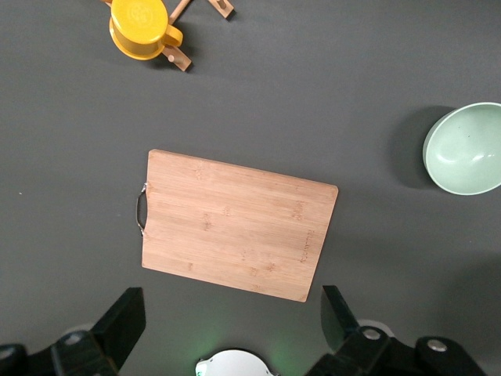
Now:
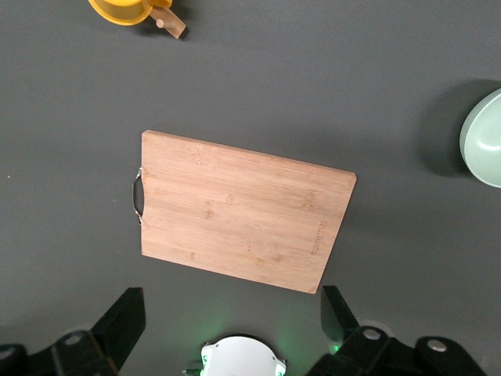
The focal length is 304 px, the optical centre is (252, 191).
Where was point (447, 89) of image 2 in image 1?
[409, 113]
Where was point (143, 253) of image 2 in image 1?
[143, 265]
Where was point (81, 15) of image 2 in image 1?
[102, 52]
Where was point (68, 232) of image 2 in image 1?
[72, 246]
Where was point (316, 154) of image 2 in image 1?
[302, 170]
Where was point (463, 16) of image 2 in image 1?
[416, 56]
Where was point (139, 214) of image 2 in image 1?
[142, 226]
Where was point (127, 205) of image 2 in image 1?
[131, 219]
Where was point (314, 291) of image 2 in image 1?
[304, 300]
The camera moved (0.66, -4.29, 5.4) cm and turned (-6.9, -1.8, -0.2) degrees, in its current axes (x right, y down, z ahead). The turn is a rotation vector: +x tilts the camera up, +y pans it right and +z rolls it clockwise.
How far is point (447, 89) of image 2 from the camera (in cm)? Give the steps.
In image 1: (409, 113)
Lens distortion: small
Corrected for the turn = (409, 113) rotated by (6.9, 1.8, 0.2) degrees = (428, 71)
Disparity in x = 428 - 447 = -19 px
Pixels from centre = 428 - 252 = 176 px
Depth = (focal length * move right - pixels from centre * move ahead) / disparity = (304 * 0.66 - 176 * 5.4) / (-19) = (200.64 - 950.4) / (-19) = -749.76 / (-19) = 39.5 cm
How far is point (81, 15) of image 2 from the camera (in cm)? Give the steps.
In image 1: (102, 52)
Lens distortion: small
Corrected for the turn = (102, 52) rotated by (6.9, 1.8, 0.2) degrees = (105, 7)
Disparity in x = 105 - 81 = 24 px
Pixels from centre = 105 - 252 = -147 px
Depth = (focal length * move right - pixels from centre * move ahead) / disparity = (304 * 0.66 - (-147) * 5.4) / 24 = (200.64 - (-793.8)) / 24 = 994.44 / 24 = 41.4 cm
